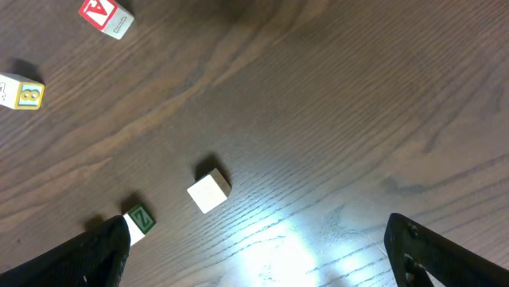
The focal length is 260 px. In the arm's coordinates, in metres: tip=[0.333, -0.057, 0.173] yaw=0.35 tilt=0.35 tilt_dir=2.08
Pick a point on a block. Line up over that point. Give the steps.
Block: pixel (211, 188)
Spot straight below the gripper: (263, 160)
Offset right in the image ≈ -0.050 m
Offset up in the image ≈ -0.023 m
Image right, in the arm's axes = (cos(yaw), sin(yaw)) = (cos(0.35), sin(0.35)) = (0.939, 0.343)
Image up, in the arm's axes = (-sin(yaw), cos(yaw)) = (-0.343, 0.939)
Move = offset right × image right + offset up × image up = -0.050 × (0.939, 0.343) + (-0.023) × (-0.343, 0.939) = (-0.039, -0.039) m
New position = tip + move = (0.333, -0.057) + (-0.039, -0.039) = (0.294, -0.096) m
Distance to move = √((-0.039)² + (-0.039)²) = 0.055 m
Lined up to begin with (within 0.02 m)? 0.055 ≥ 0.02, so no
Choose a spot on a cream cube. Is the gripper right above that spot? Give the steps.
Cream cube: pixel (106, 15)
Spot straight below the gripper: (263, 160)
Offset right in the image ≈ -0.148 m
Offset up in the image ≈ 0.142 m
Image right, in the arm's axes = (cos(yaw), sin(yaw)) = (cos(0.35), sin(0.35)) = (0.939, 0.343)
Image up, in the arm's axes = (-sin(yaw), cos(yaw)) = (-0.343, 0.939)
Move = offset right × image right + offset up × image up = -0.148 × (0.939, 0.343) + 0.142 × (-0.343, 0.939) = (-0.188, 0.083) m
New position = tip + move = (0.333, -0.057) + (-0.188, 0.083) = (0.145, 0.026) m
Distance to move = √((-0.188)² + 0.083²) = 0.206 m
Lined up (within 0.02 m)? 0.206 ≥ 0.02, so no
